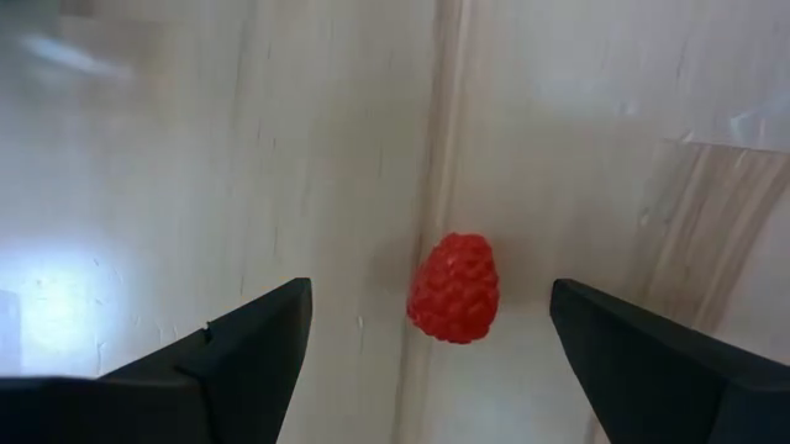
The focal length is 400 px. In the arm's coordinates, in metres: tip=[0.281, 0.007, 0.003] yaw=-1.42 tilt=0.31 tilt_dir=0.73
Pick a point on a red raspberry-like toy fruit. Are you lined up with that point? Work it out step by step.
Red raspberry-like toy fruit: at (456, 286)
Spot straight below the gripper: (435, 295)
Gap right in the image ≈ 0.006 m
Gap up in the image ≈ 0.005 m
Image right, in the arm's axes = (cos(yaw), sin(yaw)) = (cos(-1.42), sin(-1.42)) = (0.150, -0.989)
Image up, in the arm's axes = (-sin(yaw), cos(yaw)) = (0.989, 0.150)
Move = gap right × image right + gap up × image up = 0.006 × (0.150, -0.989) + 0.005 × (0.989, 0.150) = (0.006, -0.005) m
Target = tip + move = (0.281, 0.007) + (0.006, -0.005) = (0.287, 0.002) m
Distance to move = √(0.006² + (-0.005)²) = 0.008 m
Lined up (within 0.02 m)? 0.008 < 0.02, so yes
